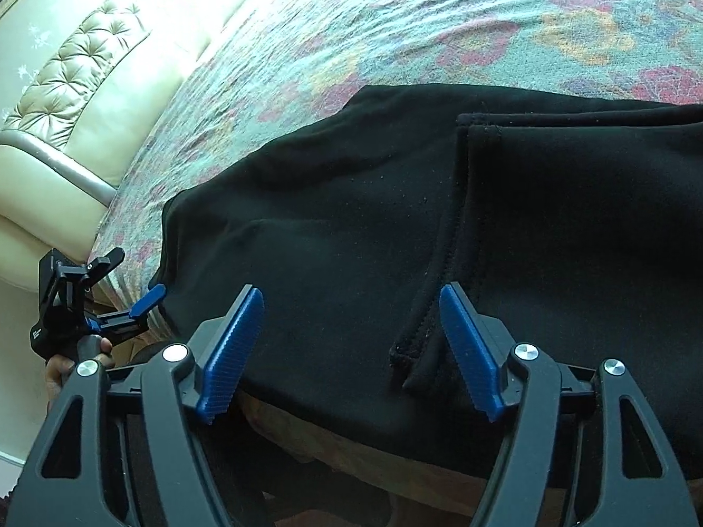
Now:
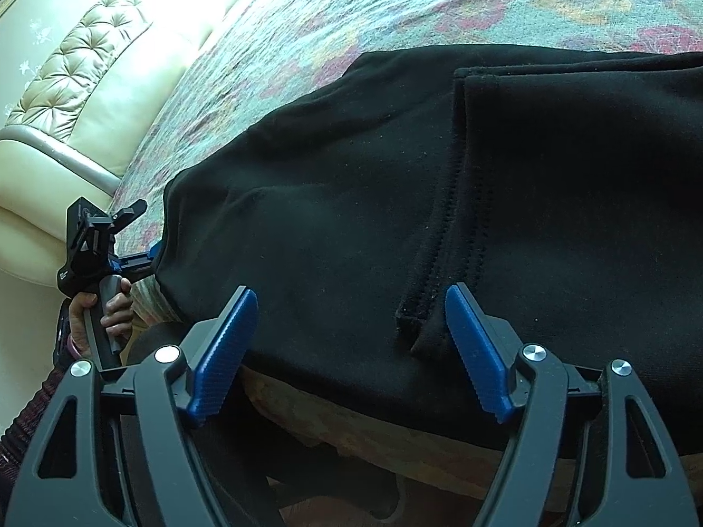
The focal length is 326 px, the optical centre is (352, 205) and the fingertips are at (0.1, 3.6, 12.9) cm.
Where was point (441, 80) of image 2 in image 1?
[443, 124]
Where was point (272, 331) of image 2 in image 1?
[271, 365]
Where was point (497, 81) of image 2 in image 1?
[500, 133]
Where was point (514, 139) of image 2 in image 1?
[513, 194]
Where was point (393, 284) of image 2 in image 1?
[390, 325]
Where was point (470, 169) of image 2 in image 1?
[469, 222]
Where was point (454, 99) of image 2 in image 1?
[456, 147]
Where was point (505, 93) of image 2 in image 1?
[507, 146]
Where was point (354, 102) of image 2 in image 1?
[354, 139]
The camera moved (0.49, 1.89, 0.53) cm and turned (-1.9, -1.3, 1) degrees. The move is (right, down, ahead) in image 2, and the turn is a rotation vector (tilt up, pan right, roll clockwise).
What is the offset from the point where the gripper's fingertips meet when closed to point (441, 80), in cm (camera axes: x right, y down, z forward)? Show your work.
Same point in image 1: (443, 124)
Lens distortion: too large to triangulate
Depth by eye ≈ 19.0 cm
Right of the camera ≈ 5.6 cm
Down from the camera ≈ -7.9 cm
Offset = (right, down, depth) - fingertips = (5.6, -7.9, 19.0) - (0.1, 3.6, 12.9) = (5.5, -11.5, 6.1) cm
Between the fingers? no
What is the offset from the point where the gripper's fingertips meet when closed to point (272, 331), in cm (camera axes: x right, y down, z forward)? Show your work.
Same point in image 1: (271, 365)
Lens distortion: too large to triangulate
Depth by eye ≈ 17.4 cm
Right of the camera ≈ -4.6 cm
Down from the camera ≈ 7.3 cm
Offset = (right, down, depth) - fingertips = (-4.6, 7.3, 17.4) - (0.1, 3.6, 12.9) = (-4.7, 3.7, 4.5) cm
Between the fingers? no
